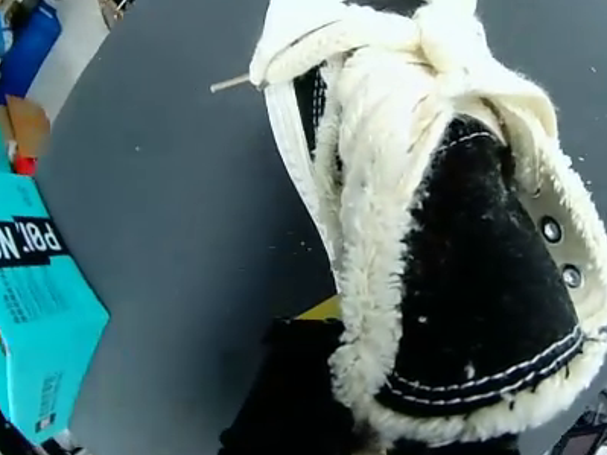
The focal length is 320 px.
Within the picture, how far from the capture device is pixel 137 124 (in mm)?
275

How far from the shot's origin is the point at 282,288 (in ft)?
0.830

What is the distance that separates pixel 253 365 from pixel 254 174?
0.164 m

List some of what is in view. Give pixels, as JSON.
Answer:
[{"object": "shoe", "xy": [443, 210]}]

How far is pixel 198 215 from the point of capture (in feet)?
0.866

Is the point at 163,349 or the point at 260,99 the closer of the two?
the point at 260,99

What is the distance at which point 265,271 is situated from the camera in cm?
25.5

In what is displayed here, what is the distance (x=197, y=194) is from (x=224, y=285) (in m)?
0.079

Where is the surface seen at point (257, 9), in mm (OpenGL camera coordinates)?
(-51, 192, -243)

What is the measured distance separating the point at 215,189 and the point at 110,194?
13.0 centimetres

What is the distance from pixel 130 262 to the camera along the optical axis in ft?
0.936

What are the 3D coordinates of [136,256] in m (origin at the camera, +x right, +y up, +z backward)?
(-0.163, -0.034, -0.283)

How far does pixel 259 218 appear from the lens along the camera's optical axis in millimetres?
252

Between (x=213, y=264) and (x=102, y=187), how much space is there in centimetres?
15.2

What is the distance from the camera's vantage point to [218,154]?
0.842ft

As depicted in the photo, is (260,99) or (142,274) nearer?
(260,99)

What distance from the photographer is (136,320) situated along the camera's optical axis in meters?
0.290
